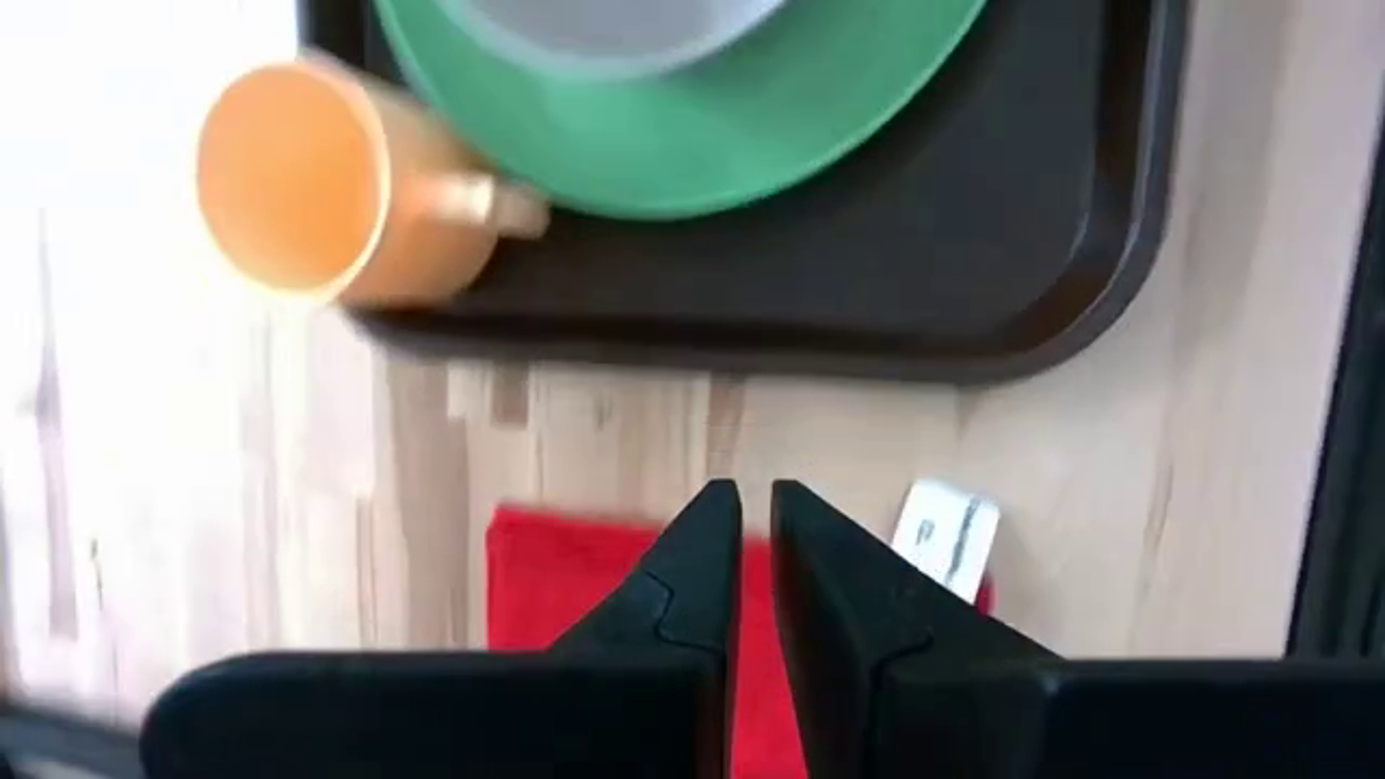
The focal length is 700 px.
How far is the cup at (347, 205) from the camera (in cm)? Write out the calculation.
True size: about 8.7 cm
Opposite edges: (281, 291), (423, 108)
Apparent size = sqrt((423 - 281)^2 + (291 - 108)^2) = 232 px
Depth = focal length * true size / apparent size = 700 * 8.7 / 232 = 26.2 cm
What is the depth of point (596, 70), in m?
0.22
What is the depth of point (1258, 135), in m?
0.24
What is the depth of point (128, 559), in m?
0.41
